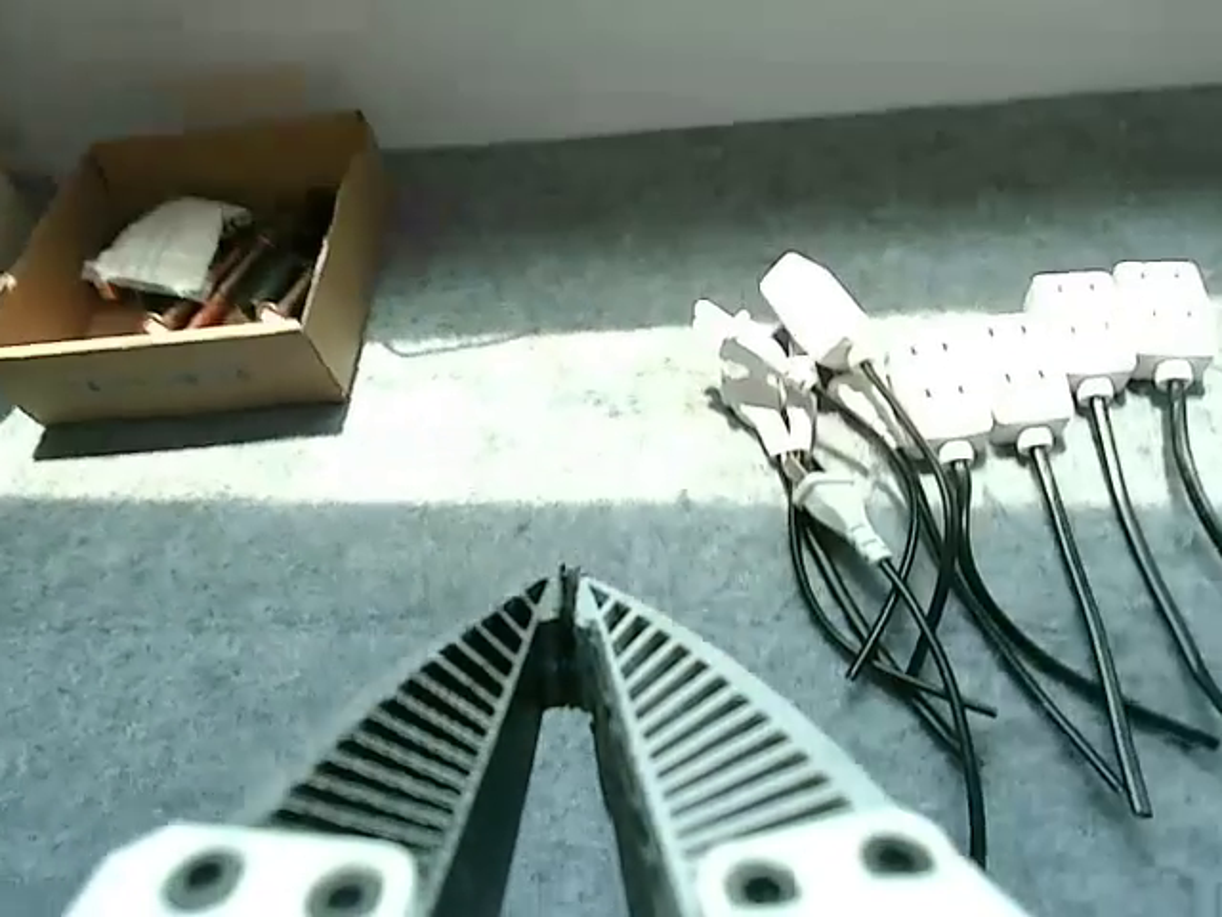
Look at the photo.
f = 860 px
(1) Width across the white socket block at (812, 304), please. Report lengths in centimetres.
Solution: 2.5 cm
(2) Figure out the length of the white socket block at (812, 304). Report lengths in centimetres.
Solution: 4.3 cm
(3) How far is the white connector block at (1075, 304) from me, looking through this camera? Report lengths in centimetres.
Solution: 30.7 cm
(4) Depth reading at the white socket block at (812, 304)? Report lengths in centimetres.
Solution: 31.6 cm
